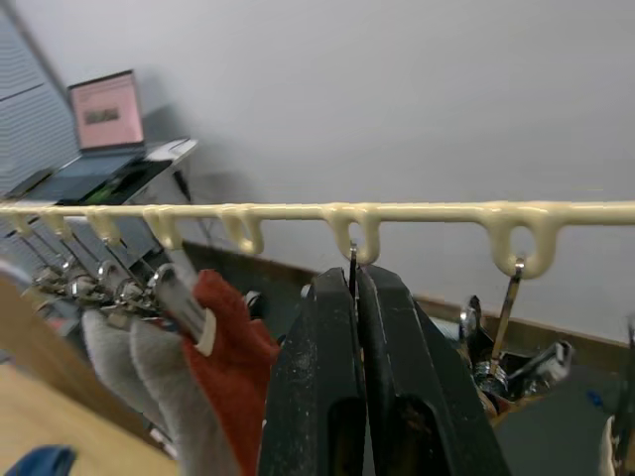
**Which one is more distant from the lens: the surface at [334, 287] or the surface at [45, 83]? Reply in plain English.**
Comparing how far the surface at [334, 287] and the surface at [45, 83] are from the camera, the farther is the surface at [45, 83].

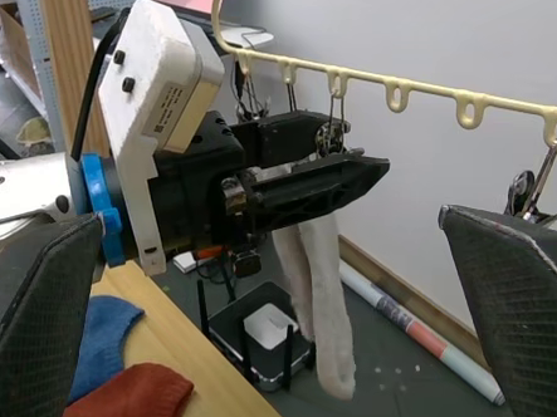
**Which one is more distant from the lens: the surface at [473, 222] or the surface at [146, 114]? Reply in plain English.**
Comparing how far the surface at [473, 222] and the surface at [146, 114] are from the camera, the farther is the surface at [146, 114].

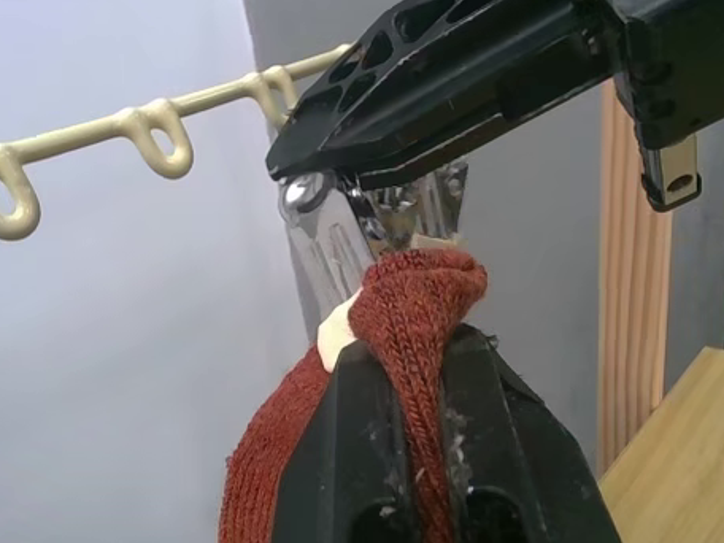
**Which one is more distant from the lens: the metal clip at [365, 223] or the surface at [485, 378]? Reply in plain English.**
Comparing how far the metal clip at [365, 223] and the surface at [485, 378] are from the camera, the farther is the metal clip at [365, 223].

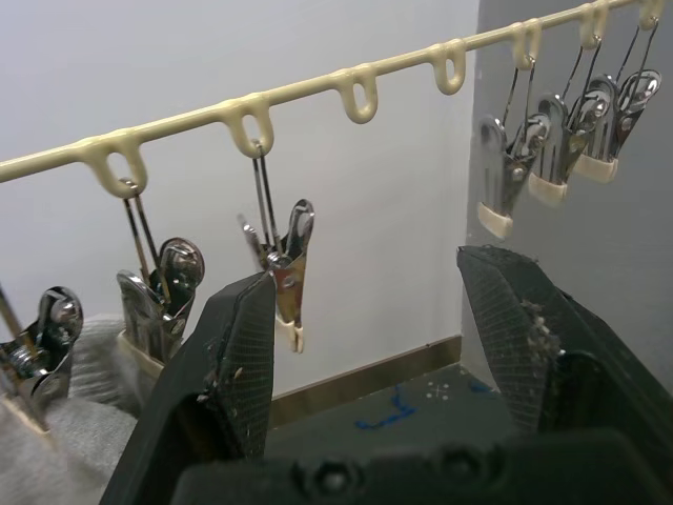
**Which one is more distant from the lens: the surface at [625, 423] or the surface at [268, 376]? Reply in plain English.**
Comparing how far the surface at [625, 423] and the surface at [268, 376] are from the camera, the farther is the surface at [268, 376].

